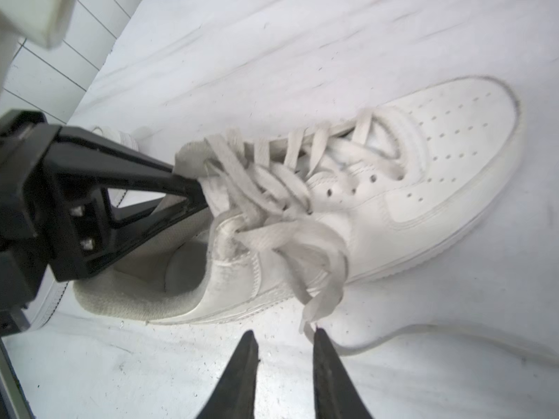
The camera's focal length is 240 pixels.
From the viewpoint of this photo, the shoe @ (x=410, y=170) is 0.134 m away.
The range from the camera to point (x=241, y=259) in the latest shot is 0.114 m.
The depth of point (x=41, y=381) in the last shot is 0.280 m.
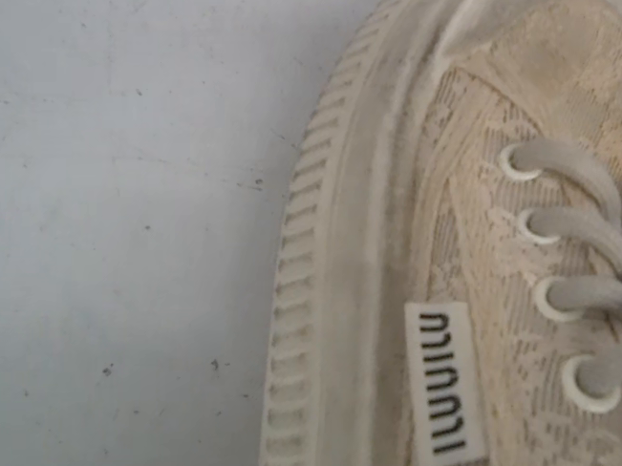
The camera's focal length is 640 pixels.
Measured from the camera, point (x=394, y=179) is 0.116 m away.
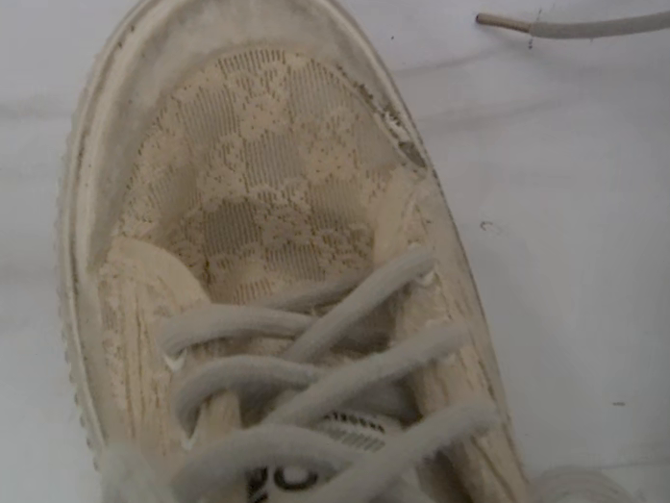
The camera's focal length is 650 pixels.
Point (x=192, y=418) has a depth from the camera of 0.099 m.
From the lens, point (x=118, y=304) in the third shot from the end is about 0.132 m away.
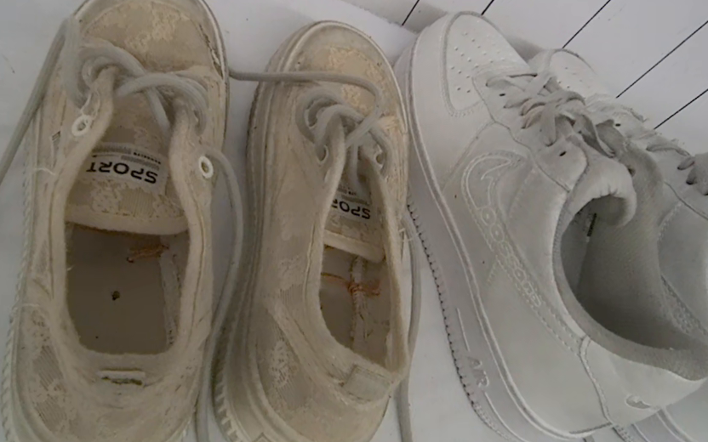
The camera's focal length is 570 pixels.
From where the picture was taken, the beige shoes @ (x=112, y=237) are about 0.252 m away.
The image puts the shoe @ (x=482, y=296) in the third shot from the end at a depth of 0.100 m.
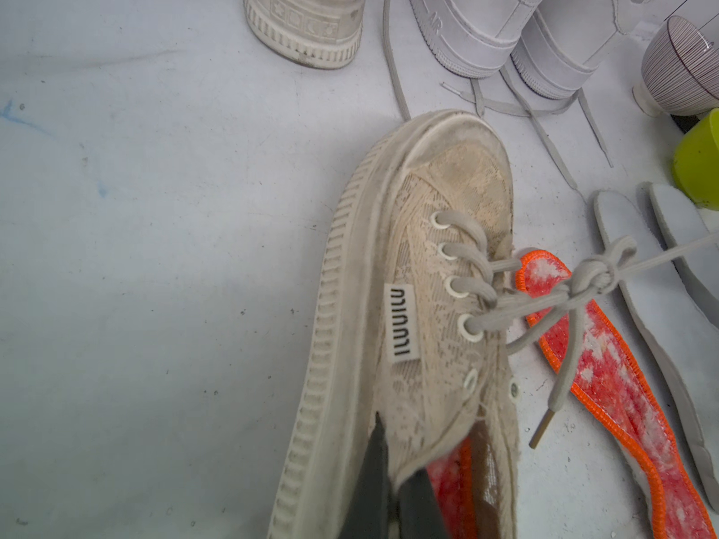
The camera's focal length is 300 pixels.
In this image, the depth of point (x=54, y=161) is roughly 0.151 m.
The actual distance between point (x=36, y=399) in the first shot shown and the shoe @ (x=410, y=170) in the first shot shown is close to 0.442 m.
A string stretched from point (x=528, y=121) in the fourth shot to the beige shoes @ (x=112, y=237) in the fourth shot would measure 0.226 m.
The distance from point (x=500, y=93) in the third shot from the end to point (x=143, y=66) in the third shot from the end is 0.126 m.
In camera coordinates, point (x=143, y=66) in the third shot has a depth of 0.130 m.
